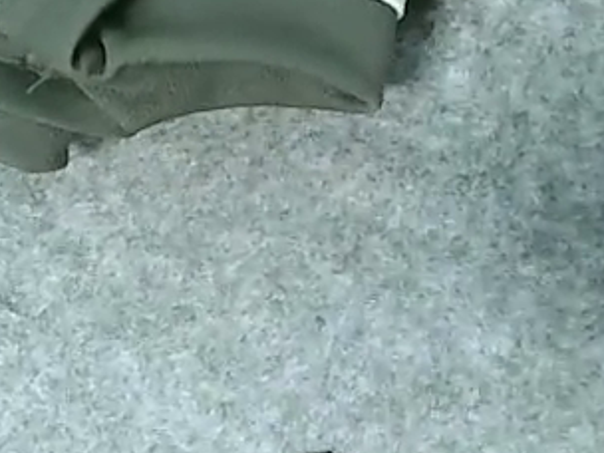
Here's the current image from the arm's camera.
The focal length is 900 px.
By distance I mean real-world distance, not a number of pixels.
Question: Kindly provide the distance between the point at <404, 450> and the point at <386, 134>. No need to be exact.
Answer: 7 cm

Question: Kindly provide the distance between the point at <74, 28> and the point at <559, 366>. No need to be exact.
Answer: 12 cm

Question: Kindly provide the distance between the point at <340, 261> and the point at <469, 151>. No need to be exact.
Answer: 4 cm

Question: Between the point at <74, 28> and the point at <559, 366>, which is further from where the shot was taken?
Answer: the point at <559, 366>

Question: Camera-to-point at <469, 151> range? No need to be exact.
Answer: 19 cm

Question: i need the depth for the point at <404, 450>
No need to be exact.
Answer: 20 cm

